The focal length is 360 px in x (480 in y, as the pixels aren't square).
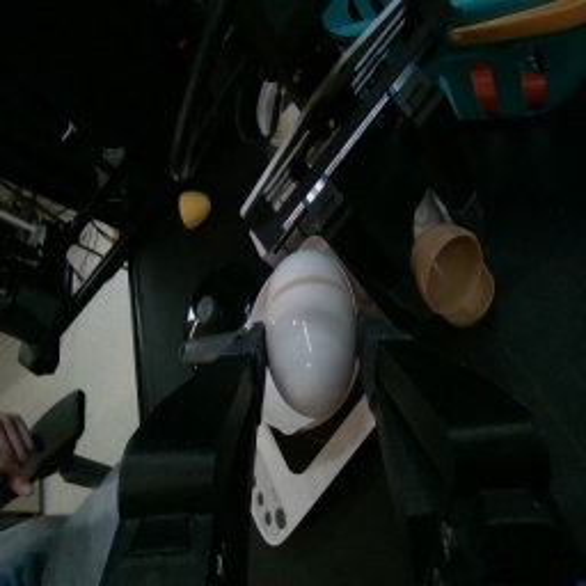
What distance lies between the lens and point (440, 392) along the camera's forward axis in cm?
8.6

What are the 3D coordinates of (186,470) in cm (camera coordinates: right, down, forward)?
(-2.2, 2.7, 7.1)

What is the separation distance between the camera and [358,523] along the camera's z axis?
287 millimetres

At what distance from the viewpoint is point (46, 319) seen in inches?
24.92

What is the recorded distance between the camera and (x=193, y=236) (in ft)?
1.766

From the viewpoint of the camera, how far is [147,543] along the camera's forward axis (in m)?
0.068

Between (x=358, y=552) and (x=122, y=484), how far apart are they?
258 mm

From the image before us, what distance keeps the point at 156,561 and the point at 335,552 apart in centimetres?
26.1

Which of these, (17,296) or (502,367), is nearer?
(502,367)

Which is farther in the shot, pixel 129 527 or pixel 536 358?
pixel 536 358

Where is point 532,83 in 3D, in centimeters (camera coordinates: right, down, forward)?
(18.0, -11.8, 27.0)

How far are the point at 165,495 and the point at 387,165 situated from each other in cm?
36.1

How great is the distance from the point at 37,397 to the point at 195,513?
2445 millimetres

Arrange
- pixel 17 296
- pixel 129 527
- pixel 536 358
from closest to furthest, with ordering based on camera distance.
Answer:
pixel 129 527 < pixel 536 358 < pixel 17 296

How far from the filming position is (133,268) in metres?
0.603

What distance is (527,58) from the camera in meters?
0.252

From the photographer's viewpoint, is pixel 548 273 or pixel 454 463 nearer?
pixel 454 463

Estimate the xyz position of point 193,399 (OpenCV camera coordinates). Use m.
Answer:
(-0.025, 0.020, 0.090)

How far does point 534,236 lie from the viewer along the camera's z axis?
0.924ft

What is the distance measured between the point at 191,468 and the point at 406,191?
13.13 inches

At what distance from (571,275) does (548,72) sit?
0.112 meters

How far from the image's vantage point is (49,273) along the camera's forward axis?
0.653 m

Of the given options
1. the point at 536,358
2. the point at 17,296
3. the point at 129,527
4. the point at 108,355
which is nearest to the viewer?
the point at 129,527
